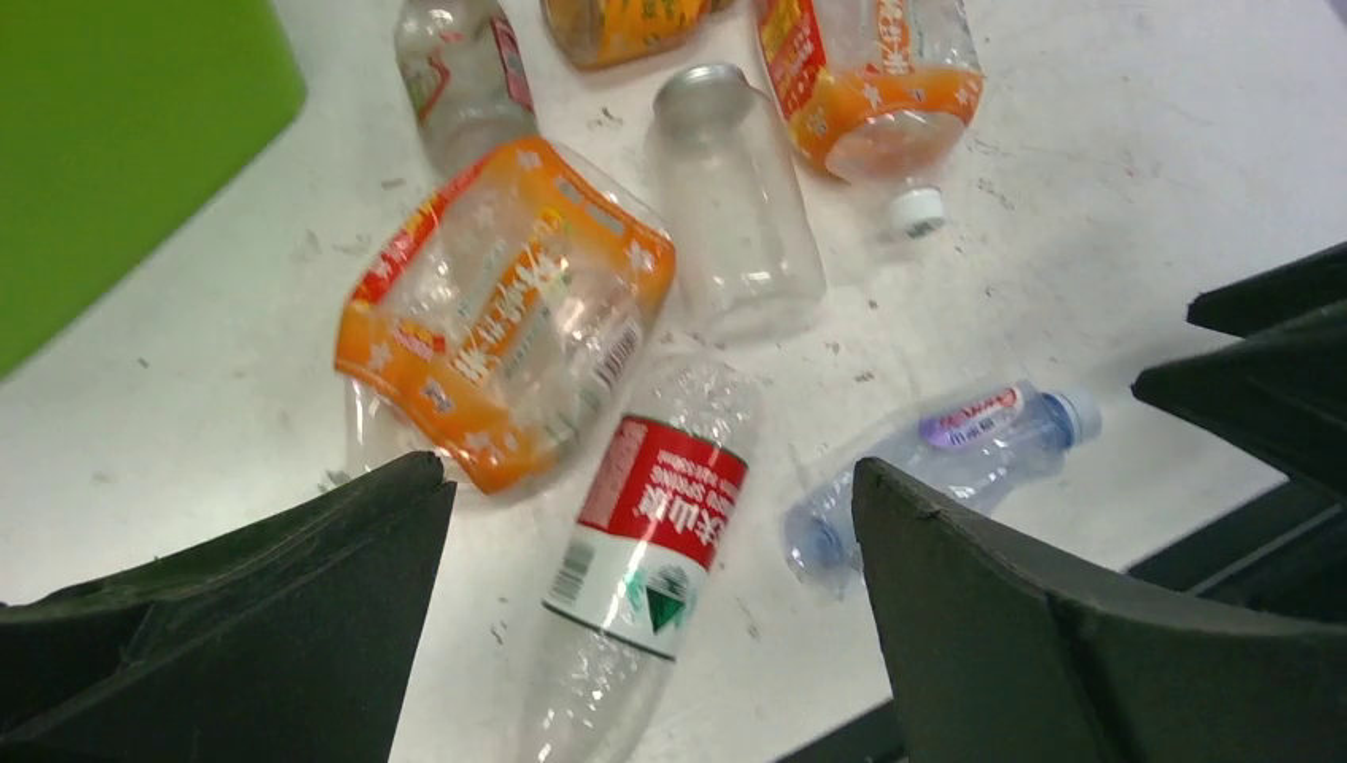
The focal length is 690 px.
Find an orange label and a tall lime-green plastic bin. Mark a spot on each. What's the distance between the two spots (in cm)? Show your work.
Orange label: pixel (507, 436), depth ≈ 29.8 cm
Tall lime-green plastic bin: pixel (151, 86), depth ≈ 27.7 cm
Gap across the image ≈ 20.1 cm
Depth gap = 29.8 - 27.7 = 2.1 cm
Distance = √(gap across the image² + depth gap²) = √(20.1² + 2.1²) = 20.2 cm
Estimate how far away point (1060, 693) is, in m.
0.07
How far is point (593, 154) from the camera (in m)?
0.39
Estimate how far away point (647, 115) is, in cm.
40.1
